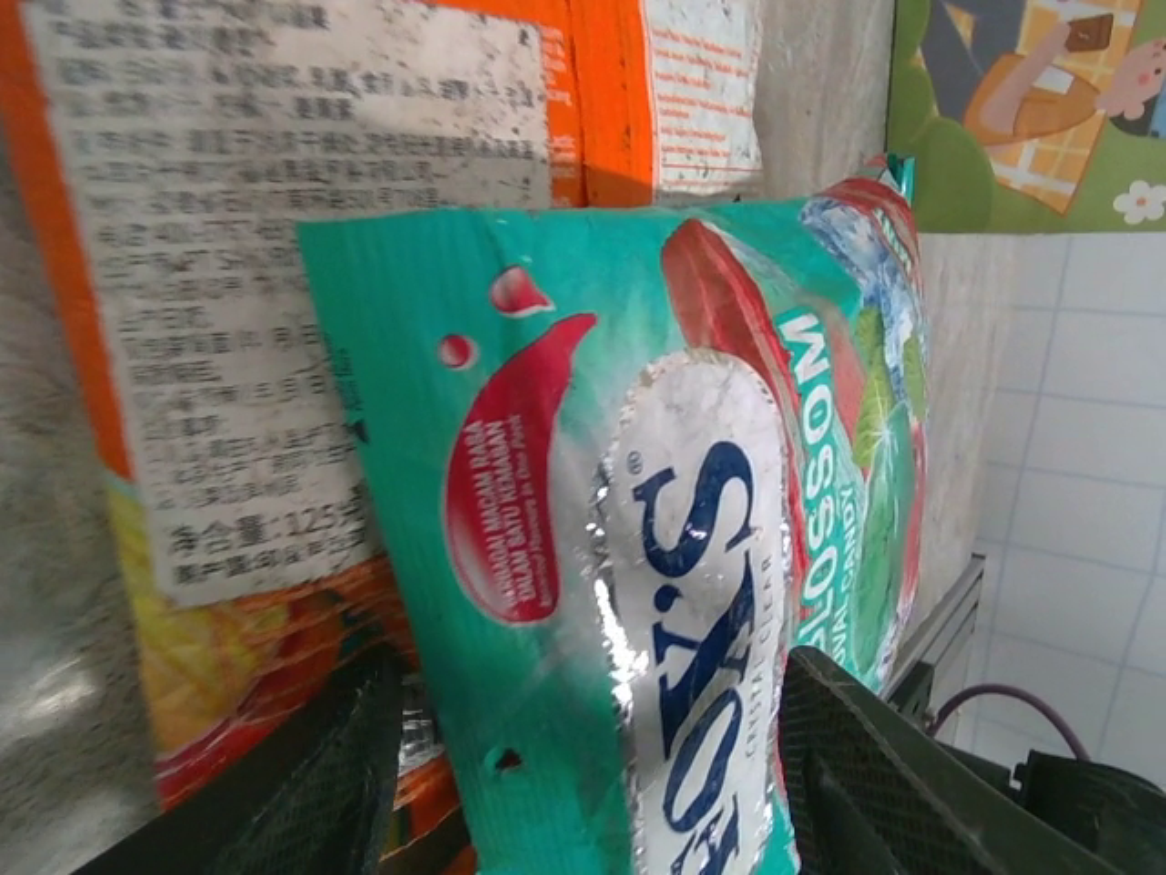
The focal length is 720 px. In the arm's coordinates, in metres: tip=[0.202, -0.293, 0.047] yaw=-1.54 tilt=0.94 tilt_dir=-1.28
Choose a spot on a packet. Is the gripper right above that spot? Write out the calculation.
Packet: at (645, 474)
Going straight down, the gripper lands at: (590, 687)
Offset right in the picture ≈ -0.003 m
Offset up in the picture ≈ 0.032 m
Picture right, in the arm's axes = (cos(yaw), sin(yaw)) = (cos(-1.54), sin(-1.54)) = (0.031, -1.000)
Picture up, in the arm's axes = (-sin(yaw), cos(yaw)) = (1.000, 0.031)
Move = offset right · picture right + offset up · picture up = -0.003 · (0.031, -1.000) + 0.032 · (1.000, 0.031) = (0.032, 0.004) m
New position = tip + move = (0.202, -0.293) + (0.032, 0.004) = (0.234, -0.289) m
Length of the move = √(0.032² + 0.004²) = 0.032 m
Lined up (within 0.02 m)? 0.032 ≥ 0.02, so no
